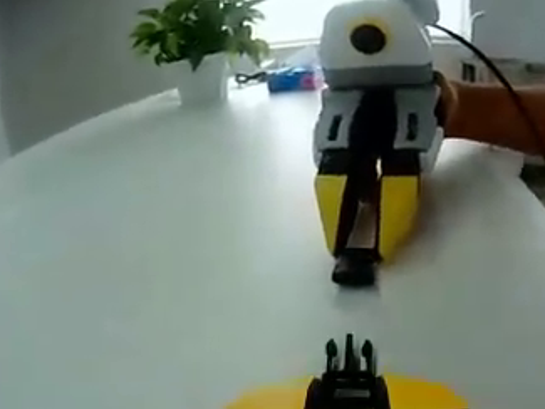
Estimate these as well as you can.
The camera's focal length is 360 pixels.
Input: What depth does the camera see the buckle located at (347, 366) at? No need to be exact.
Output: Around 13 cm.
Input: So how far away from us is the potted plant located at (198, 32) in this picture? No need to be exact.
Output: The camera is 76 cm from the potted plant located at (198, 32).
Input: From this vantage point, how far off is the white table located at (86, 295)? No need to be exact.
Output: The camera is 20 cm from the white table located at (86, 295).
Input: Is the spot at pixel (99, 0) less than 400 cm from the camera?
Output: Yes.
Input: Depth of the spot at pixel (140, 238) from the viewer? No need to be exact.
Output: About 26 cm.
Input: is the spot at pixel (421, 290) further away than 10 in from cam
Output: No.
